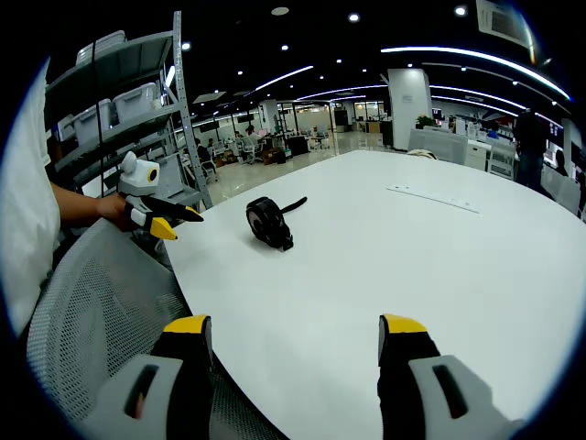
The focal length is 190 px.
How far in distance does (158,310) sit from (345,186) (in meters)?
0.574

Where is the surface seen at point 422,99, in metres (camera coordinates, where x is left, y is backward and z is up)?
(-3.181, -3.306, 3.207)

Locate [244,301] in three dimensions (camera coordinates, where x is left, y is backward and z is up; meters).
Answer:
(0.075, -0.261, -0.108)

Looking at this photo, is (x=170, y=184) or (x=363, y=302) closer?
(x=363, y=302)

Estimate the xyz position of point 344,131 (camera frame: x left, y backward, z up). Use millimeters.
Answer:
(-1574, -5619, 3091)

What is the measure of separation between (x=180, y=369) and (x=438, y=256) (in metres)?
0.359

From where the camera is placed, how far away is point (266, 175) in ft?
12.587

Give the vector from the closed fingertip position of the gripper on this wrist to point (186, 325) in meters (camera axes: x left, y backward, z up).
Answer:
(0.086, 0.012, -0.012)

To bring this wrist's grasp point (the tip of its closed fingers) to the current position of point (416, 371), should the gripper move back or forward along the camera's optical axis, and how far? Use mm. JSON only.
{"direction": "back", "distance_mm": 62}

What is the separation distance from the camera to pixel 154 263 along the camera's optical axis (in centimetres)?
30.4

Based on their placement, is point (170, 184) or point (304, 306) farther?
point (170, 184)

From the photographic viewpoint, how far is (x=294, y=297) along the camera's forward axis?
256 millimetres

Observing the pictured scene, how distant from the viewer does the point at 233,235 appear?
436mm

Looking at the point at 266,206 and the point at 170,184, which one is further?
the point at 170,184

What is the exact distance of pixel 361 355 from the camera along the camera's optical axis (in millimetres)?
165

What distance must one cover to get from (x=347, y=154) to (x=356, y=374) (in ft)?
3.604

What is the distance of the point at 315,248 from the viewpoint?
34.4cm

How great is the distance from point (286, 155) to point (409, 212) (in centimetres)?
474.4

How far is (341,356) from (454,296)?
0.175m

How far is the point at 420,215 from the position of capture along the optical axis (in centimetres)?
37.4

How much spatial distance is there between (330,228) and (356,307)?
195 millimetres

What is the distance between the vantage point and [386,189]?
524mm

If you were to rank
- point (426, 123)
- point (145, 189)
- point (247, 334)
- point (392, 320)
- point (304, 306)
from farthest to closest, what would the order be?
point (426, 123) > point (145, 189) > point (304, 306) > point (247, 334) > point (392, 320)

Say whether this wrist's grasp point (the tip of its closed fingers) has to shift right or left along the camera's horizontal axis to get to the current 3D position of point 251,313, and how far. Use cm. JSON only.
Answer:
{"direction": "left", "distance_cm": 6.5}

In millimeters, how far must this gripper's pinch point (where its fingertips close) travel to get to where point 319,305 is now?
121

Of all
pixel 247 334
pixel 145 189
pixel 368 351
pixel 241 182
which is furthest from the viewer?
pixel 241 182

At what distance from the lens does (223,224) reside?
0.497 meters
